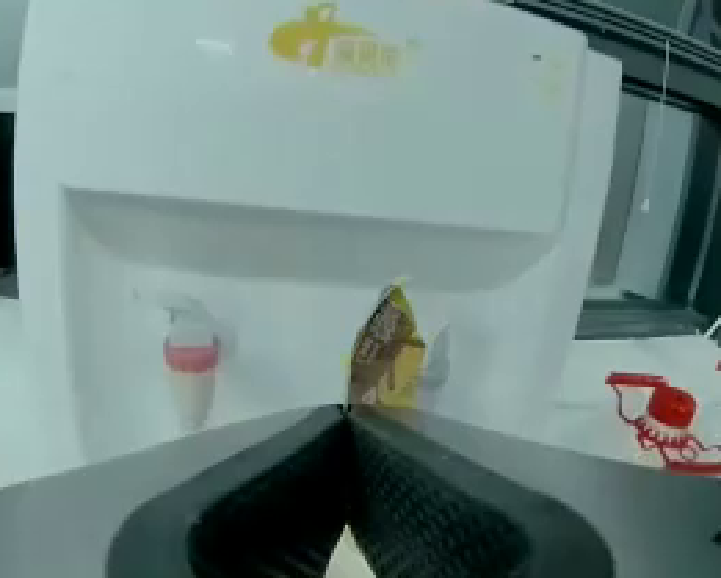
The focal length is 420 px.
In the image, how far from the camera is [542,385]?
253mm

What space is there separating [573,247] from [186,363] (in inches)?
8.30

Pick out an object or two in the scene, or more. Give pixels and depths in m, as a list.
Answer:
- sachet (388,347): 0.129 m
- dispenser (310,170): 0.183 m

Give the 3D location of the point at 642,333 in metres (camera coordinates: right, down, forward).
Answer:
(0.768, 0.145, 1.044)

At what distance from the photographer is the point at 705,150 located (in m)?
1.05

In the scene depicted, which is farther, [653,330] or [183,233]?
[653,330]

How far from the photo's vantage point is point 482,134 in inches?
7.44

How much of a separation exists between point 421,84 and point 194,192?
0.12 m

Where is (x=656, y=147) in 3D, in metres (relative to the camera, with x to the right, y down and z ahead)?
(1.057, -0.458, 1.249)

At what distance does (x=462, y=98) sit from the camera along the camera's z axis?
18.1 cm

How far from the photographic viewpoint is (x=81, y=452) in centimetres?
22.0

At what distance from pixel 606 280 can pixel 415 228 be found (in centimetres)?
161.1

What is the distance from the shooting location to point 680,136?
3.726ft

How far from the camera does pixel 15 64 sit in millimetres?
663

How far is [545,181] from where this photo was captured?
0.20 m

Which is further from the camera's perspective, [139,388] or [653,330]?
[653,330]

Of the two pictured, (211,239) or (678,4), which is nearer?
(211,239)

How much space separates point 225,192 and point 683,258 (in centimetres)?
147.8
